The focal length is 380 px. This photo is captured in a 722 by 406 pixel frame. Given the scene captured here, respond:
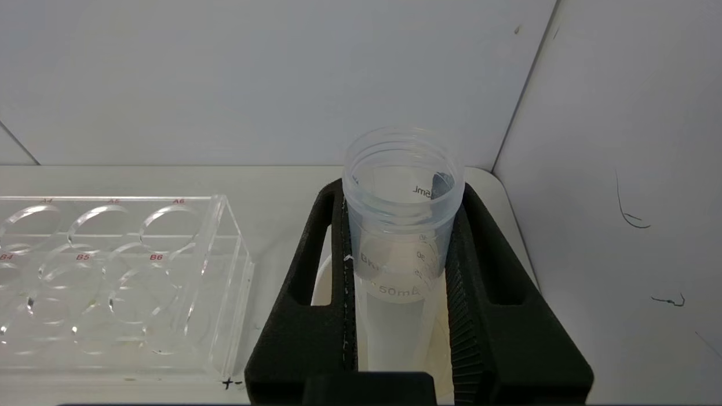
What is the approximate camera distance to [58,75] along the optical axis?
0.868ft

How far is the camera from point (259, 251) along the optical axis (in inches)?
10.81

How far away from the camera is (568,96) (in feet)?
0.709

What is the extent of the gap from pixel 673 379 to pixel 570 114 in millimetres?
139

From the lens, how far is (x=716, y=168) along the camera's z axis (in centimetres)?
12.7

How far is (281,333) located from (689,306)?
150 millimetres

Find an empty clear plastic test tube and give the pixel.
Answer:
(401, 225)

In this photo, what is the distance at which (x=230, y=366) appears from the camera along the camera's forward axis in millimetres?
219

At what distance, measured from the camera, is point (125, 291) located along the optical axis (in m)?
0.190

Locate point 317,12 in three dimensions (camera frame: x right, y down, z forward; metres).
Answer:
(-0.027, -0.118, 0.233)

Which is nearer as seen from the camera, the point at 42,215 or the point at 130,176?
the point at 42,215

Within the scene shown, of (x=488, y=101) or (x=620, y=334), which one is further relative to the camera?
(x=488, y=101)

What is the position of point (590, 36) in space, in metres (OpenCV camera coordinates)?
(0.120, -0.087, 0.196)

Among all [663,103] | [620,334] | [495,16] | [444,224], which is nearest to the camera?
[444,224]

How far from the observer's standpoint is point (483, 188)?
0.317 meters

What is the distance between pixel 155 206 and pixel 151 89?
0.106 meters

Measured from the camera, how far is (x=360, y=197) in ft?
0.336

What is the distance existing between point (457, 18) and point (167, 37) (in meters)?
0.187
